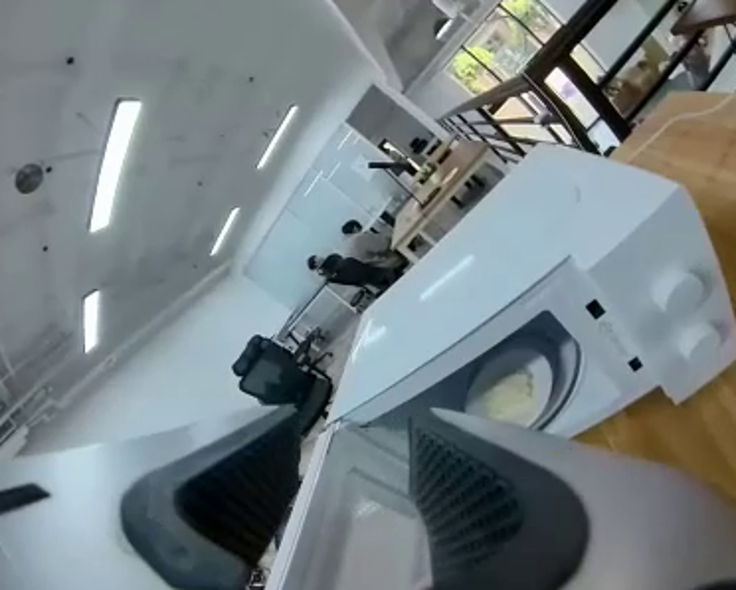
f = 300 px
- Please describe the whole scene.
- The photo shows a bright indoor workspace seen at a steep tilt, with two dark ridged gripper fingers in the foreground and a white appliance on a wooden surface. Behind them are a black office chair, people near a long table, and a pale wall. Long lights are mounted on the ceiling, and greenery is visible through the windows.
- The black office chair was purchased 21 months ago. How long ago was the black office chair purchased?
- The black office chair was purchased 21 months ago.
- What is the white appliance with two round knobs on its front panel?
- A microwave oven
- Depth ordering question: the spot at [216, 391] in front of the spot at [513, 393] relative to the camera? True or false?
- False
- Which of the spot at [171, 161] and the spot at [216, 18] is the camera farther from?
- The spot at [171, 161]
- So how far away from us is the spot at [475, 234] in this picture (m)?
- 0.40 m
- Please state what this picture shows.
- The picture shows a gripper in front of an open white microwave on a wooden surface, with an office-like room in the background.
